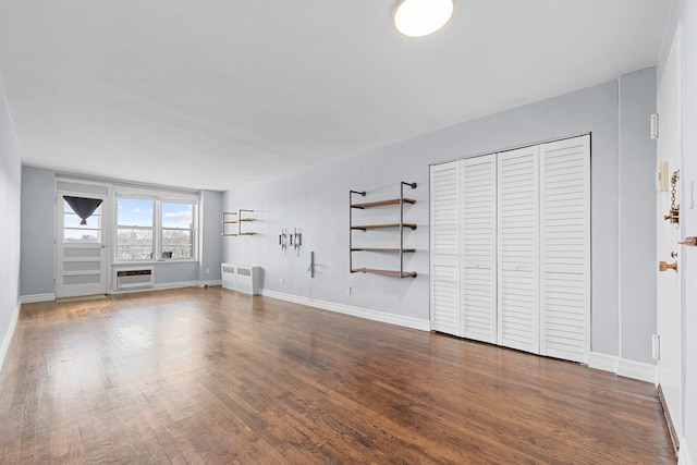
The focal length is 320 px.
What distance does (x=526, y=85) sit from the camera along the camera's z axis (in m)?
3.01

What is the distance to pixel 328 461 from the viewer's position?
1.71 m

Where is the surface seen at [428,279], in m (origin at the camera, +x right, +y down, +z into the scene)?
(1.05, 0.61, 4.24)

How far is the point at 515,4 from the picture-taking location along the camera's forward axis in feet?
6.50

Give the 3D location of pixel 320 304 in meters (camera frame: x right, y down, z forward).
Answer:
(-0.49, 1.26, 5.70)

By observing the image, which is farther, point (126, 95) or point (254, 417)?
point (126, 95)

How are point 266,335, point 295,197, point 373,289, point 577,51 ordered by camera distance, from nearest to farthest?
point 577,51, point 266,335, point 373,289, point 295,197

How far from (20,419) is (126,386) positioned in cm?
62

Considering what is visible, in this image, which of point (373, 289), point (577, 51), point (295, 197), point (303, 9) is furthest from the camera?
point (295, 197)

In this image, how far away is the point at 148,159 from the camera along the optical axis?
5.48 metres

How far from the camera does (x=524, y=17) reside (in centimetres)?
210

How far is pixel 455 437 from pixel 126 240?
8080mm

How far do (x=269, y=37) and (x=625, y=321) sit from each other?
145 inches

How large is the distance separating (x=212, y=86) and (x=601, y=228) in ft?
12.5

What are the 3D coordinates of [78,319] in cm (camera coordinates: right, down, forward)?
(-402, 130, 483)

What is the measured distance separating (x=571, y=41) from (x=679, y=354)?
216cm

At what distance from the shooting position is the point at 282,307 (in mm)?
5734

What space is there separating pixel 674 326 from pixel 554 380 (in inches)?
40.9

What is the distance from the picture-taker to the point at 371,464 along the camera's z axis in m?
1.68

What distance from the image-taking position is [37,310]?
5.40m

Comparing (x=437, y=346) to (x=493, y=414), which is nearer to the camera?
(x=493, y=414)

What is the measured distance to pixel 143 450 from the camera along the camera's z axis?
1.80m
